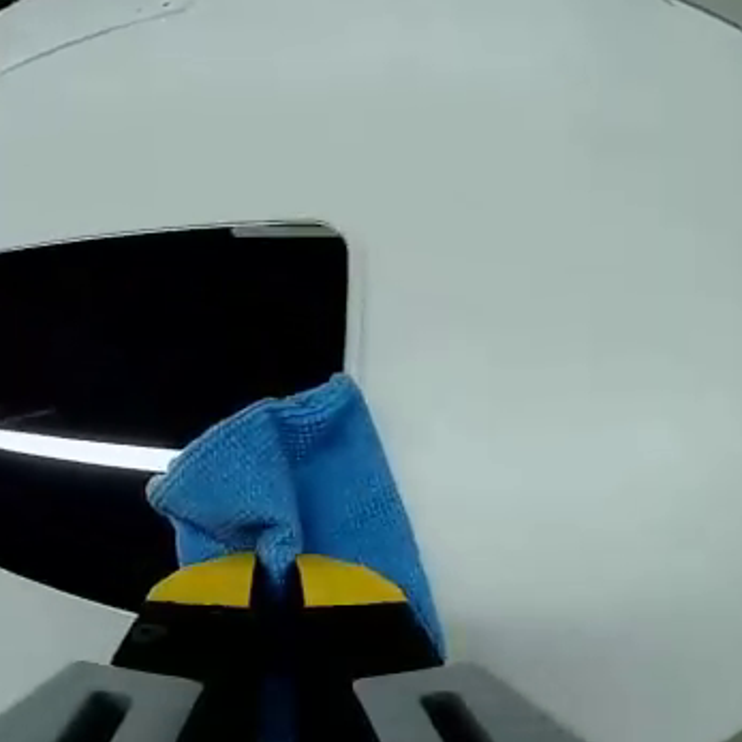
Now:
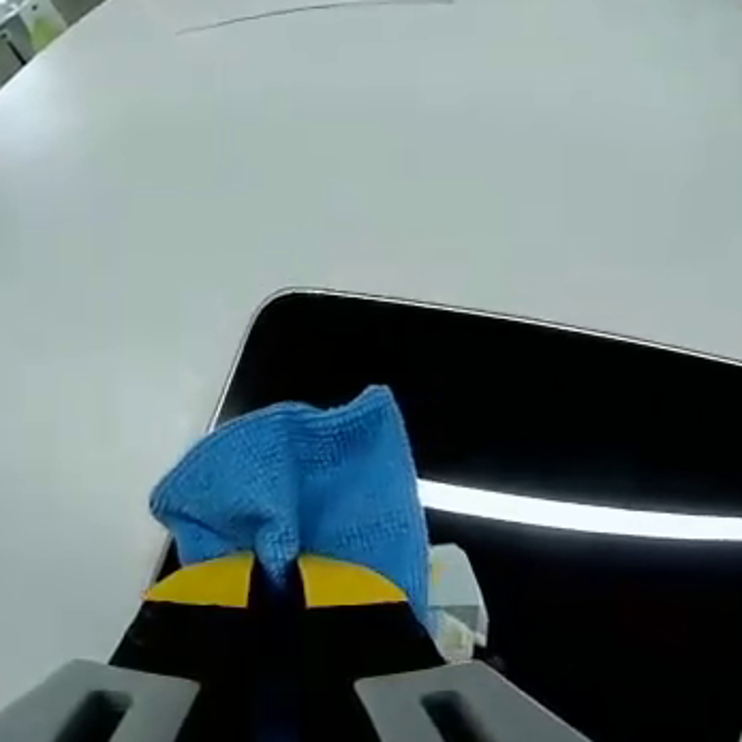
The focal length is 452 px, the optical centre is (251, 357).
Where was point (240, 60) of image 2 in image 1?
[12, 96]
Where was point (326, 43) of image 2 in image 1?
[70, 69]
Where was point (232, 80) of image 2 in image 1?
[1, 114]
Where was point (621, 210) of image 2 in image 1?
[226, 134]
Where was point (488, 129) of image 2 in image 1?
[143, 107]
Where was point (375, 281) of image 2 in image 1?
[27, 236]
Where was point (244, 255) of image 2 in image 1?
out of view
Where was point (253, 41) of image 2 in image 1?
[27, 77]
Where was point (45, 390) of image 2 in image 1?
out of view
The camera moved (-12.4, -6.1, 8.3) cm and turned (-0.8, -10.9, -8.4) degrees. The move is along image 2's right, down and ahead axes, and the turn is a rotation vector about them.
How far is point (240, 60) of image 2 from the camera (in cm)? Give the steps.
In image 1: (12, 96)
Lens distortion: too large to triangulate
Depth by eye: about 31.1 cm
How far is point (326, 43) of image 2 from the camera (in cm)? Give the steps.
In image 1: (70, 69)
Lens distortion: too large to triangulate
Depth by eye: about 28.8 cm
